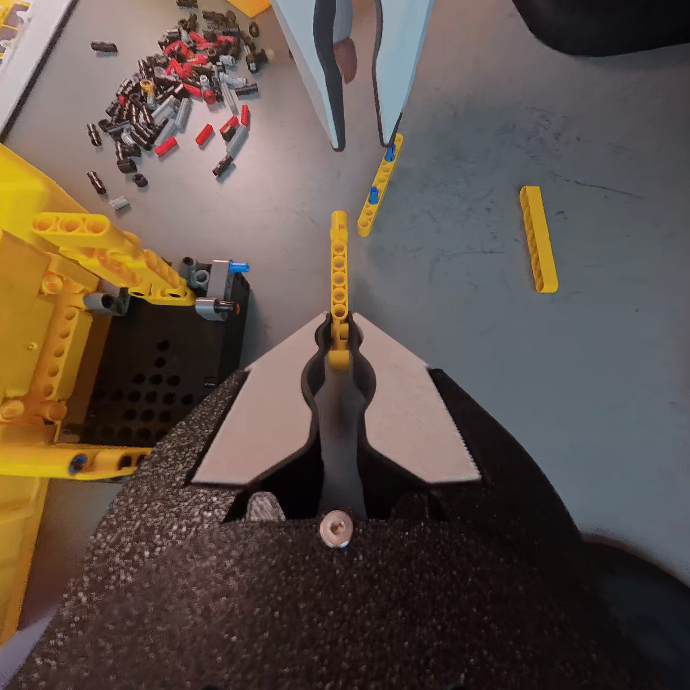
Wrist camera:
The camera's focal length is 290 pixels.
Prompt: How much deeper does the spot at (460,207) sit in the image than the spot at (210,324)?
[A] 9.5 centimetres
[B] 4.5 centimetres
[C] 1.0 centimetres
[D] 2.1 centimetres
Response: B

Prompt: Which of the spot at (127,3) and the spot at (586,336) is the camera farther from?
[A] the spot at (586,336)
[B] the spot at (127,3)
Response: B

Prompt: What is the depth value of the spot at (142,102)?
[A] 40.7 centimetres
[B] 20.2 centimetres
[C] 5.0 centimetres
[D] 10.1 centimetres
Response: B

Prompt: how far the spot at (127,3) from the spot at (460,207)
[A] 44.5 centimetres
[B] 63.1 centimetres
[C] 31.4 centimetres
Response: C

